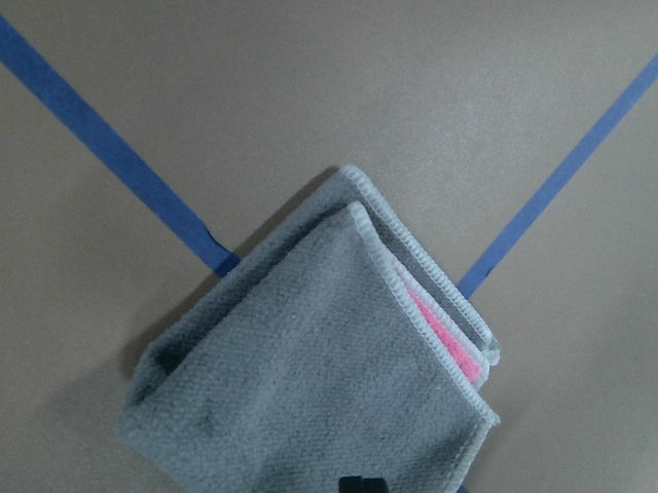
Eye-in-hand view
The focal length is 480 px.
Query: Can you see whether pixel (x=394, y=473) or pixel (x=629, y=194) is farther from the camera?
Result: pixel (x=629, y=194)
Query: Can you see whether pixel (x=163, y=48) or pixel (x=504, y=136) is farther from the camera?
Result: pixel (x=504, y=136)
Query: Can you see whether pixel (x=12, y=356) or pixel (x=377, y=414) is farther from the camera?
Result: pixel (x=377, y=414)
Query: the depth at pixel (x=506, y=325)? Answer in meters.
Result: 0.234
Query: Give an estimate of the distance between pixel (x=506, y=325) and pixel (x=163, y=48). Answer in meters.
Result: 0.192
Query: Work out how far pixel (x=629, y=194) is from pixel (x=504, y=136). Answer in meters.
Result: 0.090
